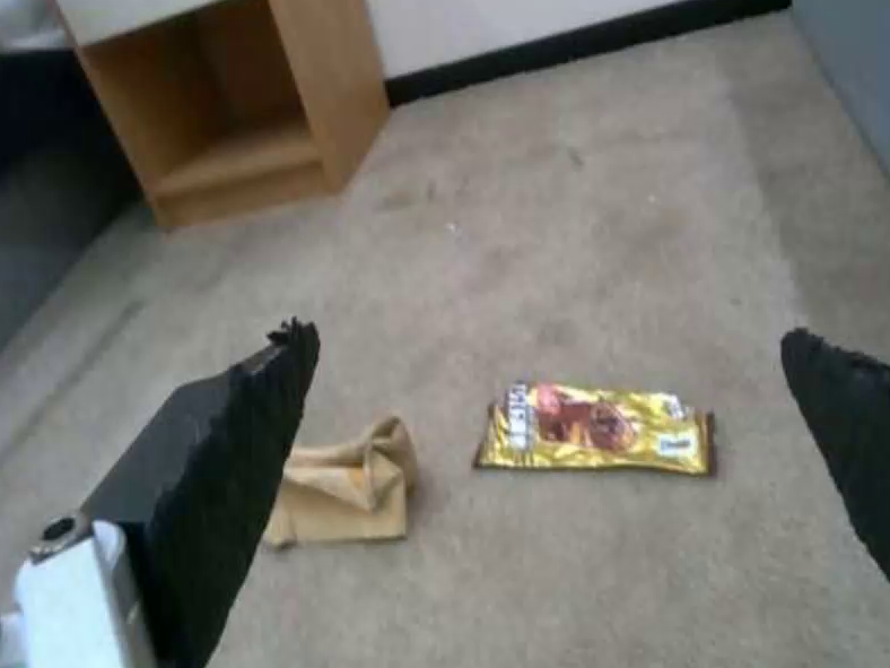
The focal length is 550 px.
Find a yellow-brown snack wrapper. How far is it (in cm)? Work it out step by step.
Location: (549, 426)
Endpoints: (487, 424), (712, 432)
Apparent span = √((712 − 487)² + (432 − 424)²) = 225 px
Physical span ≈ 19.9 cm
Depth = focal length × physical span / apparent span = 550 × 19.9 / 225 = 48.6 cm
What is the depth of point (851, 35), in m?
0.678
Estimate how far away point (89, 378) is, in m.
0.798
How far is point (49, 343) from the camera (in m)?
0.912
